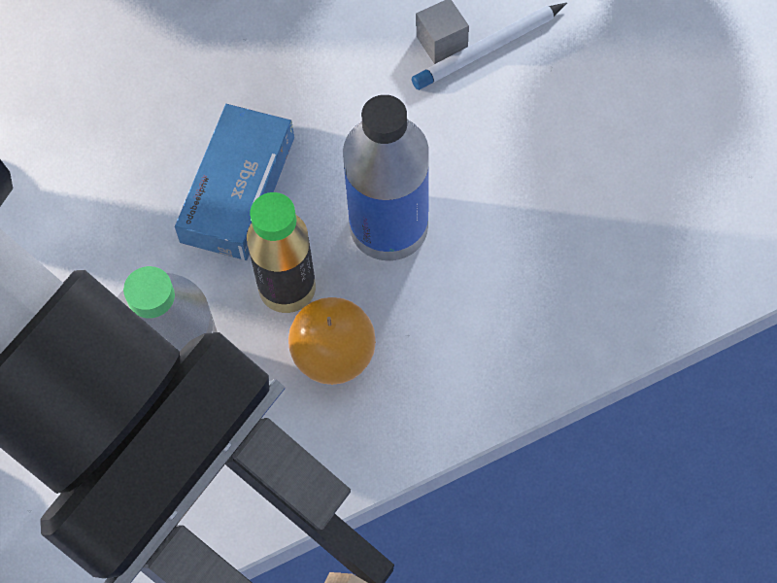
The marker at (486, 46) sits 113 cm from the camera.
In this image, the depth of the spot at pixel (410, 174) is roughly 97 cm.
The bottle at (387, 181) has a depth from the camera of 96 cm.
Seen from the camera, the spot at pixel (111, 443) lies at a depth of 54 cm.
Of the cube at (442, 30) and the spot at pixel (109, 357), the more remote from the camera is the cube at (442, 30).
